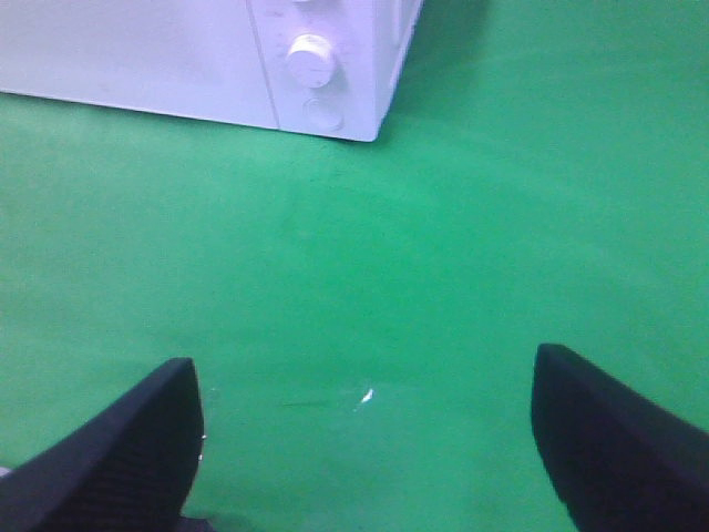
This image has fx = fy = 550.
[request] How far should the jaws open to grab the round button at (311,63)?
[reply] 3.6 cm wide.
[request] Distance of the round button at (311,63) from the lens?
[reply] The camera is 41.6 cm from the round button at (311,63).
